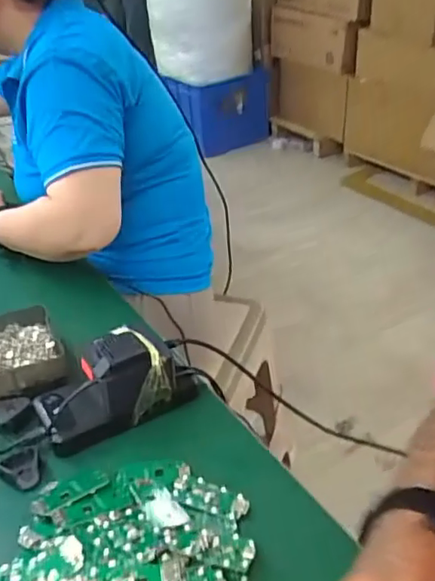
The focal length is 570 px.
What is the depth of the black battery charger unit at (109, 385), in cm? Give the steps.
Opposite edges: (39, 417), (173, 355)
Real size ≈ 14.5 cm
Size in the image = √((173 - 39)² + (417 - 355)²) = 148 px
Depth = focal length × real size / size in the image = 570 × 14.5 / 148 = 55.8 cm
